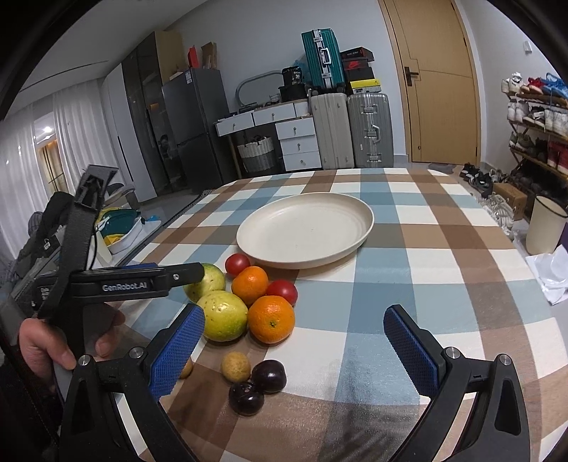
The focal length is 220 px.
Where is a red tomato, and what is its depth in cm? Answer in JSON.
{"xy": [280, 288], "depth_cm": 20.6}
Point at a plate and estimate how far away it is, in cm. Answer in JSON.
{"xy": [310, 230], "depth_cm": 32.7}
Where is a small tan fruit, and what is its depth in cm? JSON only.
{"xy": [235, 364], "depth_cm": 14.7}
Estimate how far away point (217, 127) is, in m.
1.83
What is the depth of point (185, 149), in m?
2.04
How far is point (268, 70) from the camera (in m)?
1.75
